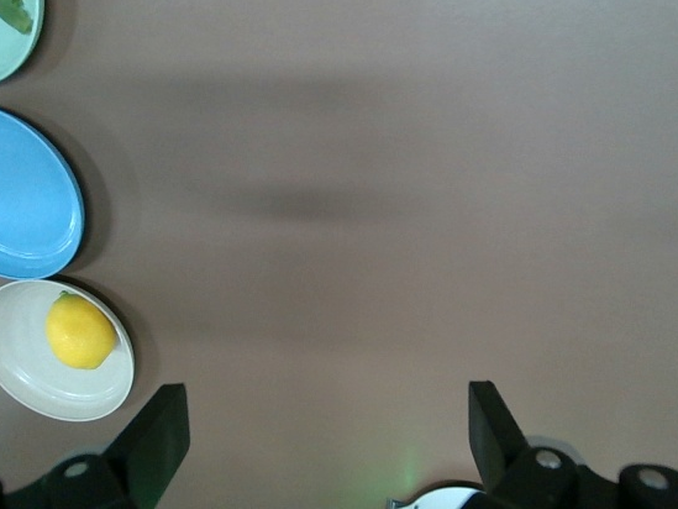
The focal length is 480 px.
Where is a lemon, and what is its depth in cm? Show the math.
Position in the image: (82, 331)
Endpoints: (49, 310), (106, 357)
Apparent span = √((106 − 49)² + (357 − 310)²) = 74 px
True span ≈ 8.0 cm
Distance = focal length × true span ÷ apparent span = 480 × 8.0 ÷ 74 = 51.9 cm
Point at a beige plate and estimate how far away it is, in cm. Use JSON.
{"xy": [19, 377], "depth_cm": 59.6}
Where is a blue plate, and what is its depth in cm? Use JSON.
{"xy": [11, 193], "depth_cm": 52.1}
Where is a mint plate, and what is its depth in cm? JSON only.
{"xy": [6, 45], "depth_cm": 44.7}
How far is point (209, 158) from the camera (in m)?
0.470
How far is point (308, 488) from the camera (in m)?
0.612
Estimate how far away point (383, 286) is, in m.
0.491
